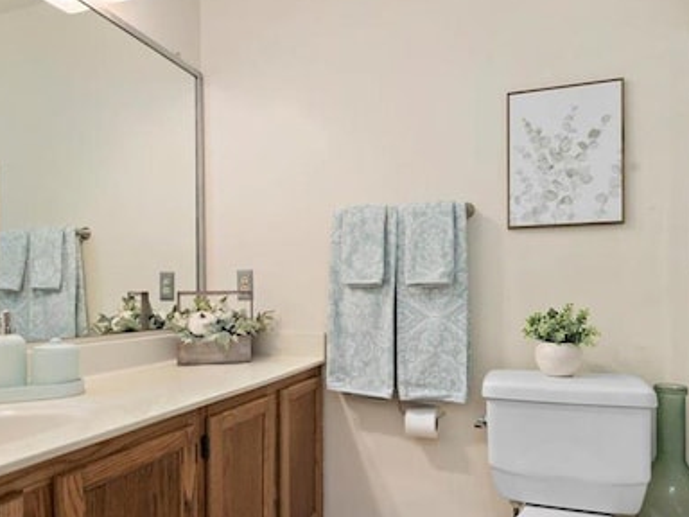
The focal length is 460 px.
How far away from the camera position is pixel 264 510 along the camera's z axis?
4.66 feet

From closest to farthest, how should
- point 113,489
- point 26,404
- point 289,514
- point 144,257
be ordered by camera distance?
point 113,489 < point 26,404 < point 289,514 < point 144,257

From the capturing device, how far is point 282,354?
6.24ft

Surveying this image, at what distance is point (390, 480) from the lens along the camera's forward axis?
5.56ft

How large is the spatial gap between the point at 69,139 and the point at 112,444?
1105mm

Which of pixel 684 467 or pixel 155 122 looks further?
pixel 155 122

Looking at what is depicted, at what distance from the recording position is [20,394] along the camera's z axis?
3.99 feet

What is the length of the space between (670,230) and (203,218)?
181cm

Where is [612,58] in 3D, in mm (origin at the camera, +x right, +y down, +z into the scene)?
(913, -670, 1539)

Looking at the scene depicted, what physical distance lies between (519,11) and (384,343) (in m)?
1.28

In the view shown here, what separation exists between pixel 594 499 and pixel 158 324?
167cm

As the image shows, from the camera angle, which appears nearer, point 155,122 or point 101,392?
point 101,392

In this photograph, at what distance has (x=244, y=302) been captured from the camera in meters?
2.00

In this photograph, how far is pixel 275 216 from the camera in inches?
77.8

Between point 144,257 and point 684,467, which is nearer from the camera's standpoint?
point 684,467

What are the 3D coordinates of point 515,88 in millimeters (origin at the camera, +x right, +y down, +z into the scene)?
(620, -598, 1646)

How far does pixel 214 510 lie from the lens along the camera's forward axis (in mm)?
1188

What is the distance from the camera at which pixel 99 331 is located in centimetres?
167

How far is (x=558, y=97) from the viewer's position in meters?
1.57

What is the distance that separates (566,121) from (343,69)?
0.88m

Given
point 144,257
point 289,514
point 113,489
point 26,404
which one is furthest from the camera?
point 144,257

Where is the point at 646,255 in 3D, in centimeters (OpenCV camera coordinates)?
(101, -1, 144)

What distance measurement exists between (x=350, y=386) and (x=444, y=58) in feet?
4.20
